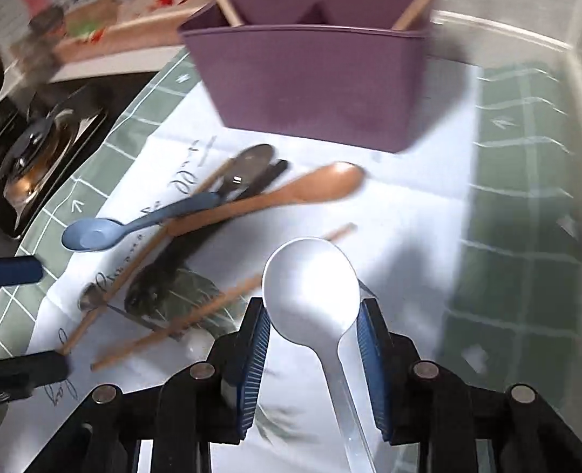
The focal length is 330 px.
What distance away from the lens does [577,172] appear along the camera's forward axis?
0.551 ft

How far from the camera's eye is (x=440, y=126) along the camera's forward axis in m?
0.24

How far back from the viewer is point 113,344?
8.18 inches

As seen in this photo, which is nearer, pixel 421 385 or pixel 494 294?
pixel 421 385

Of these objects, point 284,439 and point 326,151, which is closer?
point 284,439

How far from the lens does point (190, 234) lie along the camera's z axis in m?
0.24

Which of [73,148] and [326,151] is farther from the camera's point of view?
[73,148]

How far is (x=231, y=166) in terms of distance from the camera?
265 millimetres

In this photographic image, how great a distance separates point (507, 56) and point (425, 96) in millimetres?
109

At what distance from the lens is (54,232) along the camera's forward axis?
26.2cm

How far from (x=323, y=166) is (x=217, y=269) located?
105 mm

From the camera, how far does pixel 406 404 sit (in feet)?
0.23

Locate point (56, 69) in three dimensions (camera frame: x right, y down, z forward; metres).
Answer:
(-0.568, -0.384, 0.573)

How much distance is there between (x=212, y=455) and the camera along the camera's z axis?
159mm

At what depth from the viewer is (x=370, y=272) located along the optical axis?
20.1 cm

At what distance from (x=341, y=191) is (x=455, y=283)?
0.10 meters

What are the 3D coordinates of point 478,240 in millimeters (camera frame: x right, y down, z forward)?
(121, 4, 191)

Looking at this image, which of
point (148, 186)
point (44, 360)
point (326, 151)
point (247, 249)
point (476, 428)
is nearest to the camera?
point (476, 428)

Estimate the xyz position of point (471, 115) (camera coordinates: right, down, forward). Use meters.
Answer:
(0.156, -0.105, 0.245)

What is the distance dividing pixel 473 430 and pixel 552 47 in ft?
1.14

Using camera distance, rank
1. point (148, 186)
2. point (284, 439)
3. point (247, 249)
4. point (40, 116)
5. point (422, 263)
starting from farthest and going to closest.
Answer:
point (40, 116)
point (148, 186)
point (247, 249)
point (422, 263)
point (284, 439)

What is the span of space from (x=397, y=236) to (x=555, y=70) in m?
0.25

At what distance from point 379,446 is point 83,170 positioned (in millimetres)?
346
